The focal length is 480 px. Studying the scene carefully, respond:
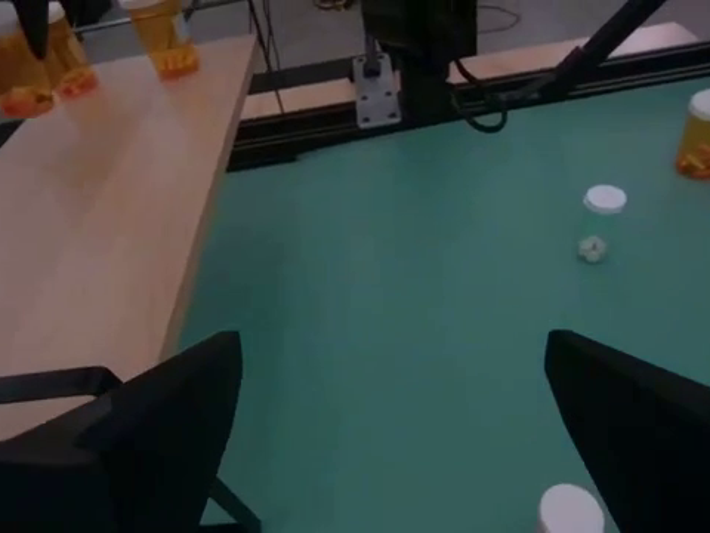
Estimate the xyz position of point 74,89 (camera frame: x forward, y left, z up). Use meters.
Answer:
(0.425, 0.251, 0.158)

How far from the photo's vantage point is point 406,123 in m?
0.555

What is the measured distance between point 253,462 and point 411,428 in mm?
108

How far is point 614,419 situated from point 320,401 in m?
0.277

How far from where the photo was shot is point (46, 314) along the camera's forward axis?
231mm

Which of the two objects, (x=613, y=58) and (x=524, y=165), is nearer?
(x=524, y=165)

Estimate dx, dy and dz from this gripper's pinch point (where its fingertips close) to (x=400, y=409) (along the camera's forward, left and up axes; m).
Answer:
(0.218, -0.021, -0.078)

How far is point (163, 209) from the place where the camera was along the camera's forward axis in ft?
0.907

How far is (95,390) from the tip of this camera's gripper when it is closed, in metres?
0.111

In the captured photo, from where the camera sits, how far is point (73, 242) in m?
0.269

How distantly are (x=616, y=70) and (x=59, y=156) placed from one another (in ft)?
1.879

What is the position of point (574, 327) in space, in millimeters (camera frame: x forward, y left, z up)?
(348, -160, -45)

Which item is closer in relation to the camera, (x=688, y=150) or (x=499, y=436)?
(x=499, y=436)

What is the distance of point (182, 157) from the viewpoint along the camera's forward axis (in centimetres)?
31.4

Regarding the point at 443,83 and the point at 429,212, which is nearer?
the point at 429,212

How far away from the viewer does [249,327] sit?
0.400 m

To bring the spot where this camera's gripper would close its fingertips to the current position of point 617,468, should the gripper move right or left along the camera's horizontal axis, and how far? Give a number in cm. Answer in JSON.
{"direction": "right", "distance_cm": 3.6}

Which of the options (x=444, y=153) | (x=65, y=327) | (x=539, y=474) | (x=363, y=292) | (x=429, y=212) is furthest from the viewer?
(x=444, y=153)

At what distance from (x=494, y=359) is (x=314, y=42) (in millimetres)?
2921

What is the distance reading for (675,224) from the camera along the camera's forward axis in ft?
1.311

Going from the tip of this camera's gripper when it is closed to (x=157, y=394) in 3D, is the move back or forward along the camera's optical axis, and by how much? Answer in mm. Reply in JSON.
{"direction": "back", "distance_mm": 36}

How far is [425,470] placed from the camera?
29.7 centimetres

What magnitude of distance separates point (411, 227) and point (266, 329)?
16.3cm

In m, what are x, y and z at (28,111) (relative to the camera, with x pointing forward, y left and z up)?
(0.350, 0.241, 0.114)

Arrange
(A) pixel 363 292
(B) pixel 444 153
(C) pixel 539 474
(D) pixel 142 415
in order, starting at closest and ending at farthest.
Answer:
(D) pixel 142 415 < (C) pixel 539 474 < (A) pixel 363 292 < (B) pixel 444 153

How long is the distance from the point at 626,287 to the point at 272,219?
0.325m

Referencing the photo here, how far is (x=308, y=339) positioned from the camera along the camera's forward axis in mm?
381
